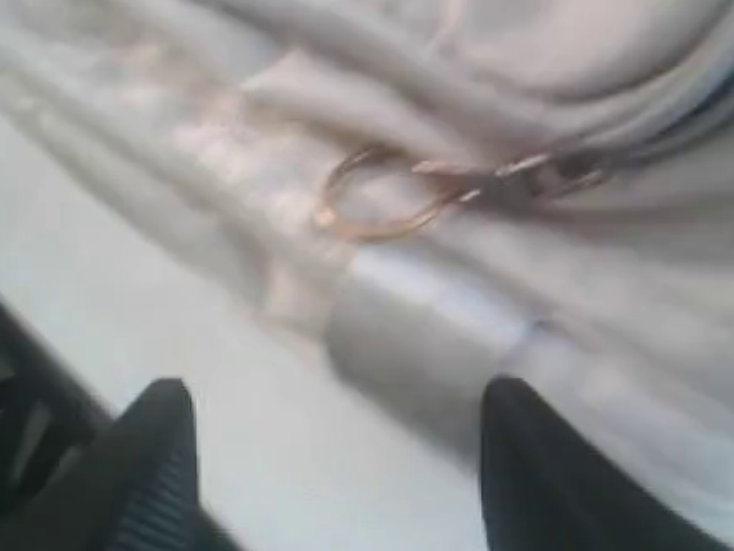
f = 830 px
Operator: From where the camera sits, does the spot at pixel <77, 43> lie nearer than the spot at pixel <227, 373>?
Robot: Yes.
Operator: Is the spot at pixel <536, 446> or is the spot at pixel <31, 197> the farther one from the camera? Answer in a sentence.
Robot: The farther one is the spot at pixel <31, 197>.
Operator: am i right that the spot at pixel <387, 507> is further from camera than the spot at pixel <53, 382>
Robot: No.
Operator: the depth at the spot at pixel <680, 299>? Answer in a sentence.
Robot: The depth is 14.4 cm.
